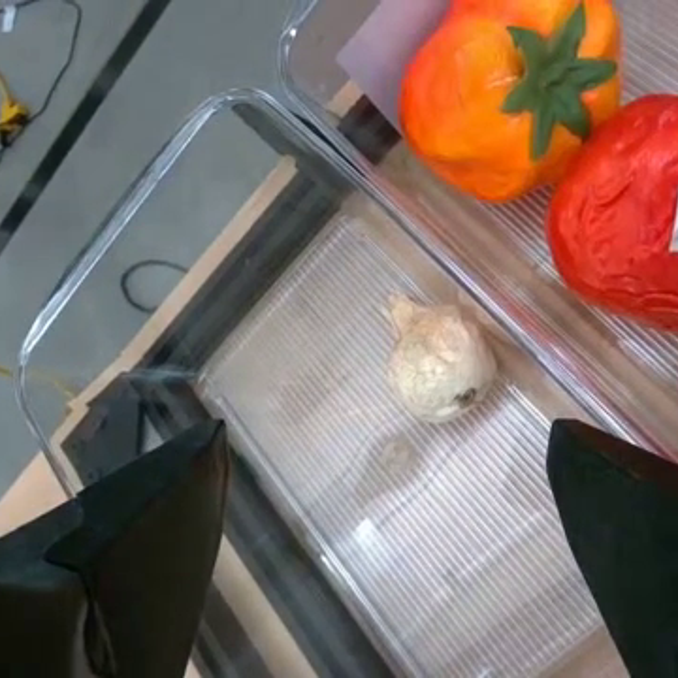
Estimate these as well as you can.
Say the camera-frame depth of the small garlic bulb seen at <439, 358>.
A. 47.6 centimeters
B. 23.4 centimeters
B.
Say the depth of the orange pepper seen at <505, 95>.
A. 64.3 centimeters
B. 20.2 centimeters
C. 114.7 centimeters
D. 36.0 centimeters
B.
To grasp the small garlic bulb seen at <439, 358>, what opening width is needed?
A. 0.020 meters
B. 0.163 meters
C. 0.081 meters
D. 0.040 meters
D.
